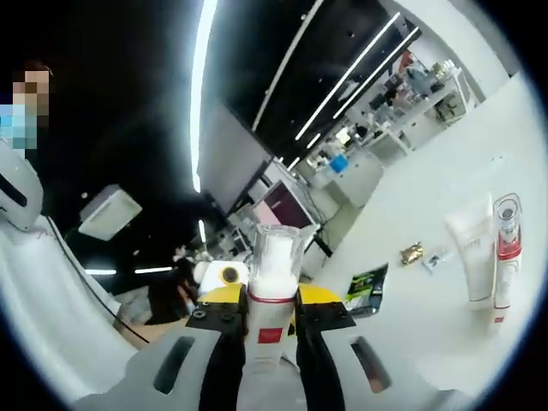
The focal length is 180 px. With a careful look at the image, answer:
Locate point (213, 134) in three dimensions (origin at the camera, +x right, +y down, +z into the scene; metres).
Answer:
(-0.251, -0.315, 0.722)

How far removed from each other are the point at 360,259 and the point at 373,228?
0.550 feet

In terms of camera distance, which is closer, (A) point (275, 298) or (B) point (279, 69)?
(A) point (275, 298)

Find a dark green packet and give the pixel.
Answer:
(368,287)

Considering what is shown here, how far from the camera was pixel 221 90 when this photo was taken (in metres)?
2.255

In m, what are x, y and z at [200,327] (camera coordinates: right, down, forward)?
(-0.030, 0.052, 0.061)

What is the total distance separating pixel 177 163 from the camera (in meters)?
2.848

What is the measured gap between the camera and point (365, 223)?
0.704 meters

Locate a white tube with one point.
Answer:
(473, 248)

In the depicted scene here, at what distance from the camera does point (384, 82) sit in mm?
3272

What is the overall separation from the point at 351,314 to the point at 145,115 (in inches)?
102.04

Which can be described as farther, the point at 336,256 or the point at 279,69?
the point at 279,69

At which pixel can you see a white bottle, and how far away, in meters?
[272,274], 0.096 meters

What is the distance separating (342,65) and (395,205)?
4.326 metres

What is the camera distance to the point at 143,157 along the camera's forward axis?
214.8 centimetres

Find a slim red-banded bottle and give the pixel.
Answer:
(507, 248)

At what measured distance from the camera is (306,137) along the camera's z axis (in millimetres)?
5285

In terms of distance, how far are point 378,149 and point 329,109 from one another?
146.47 inches

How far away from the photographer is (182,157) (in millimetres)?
2841

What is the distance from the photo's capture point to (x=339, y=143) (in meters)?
4.695

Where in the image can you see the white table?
(428, 342)

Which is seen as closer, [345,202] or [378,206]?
[378,206]
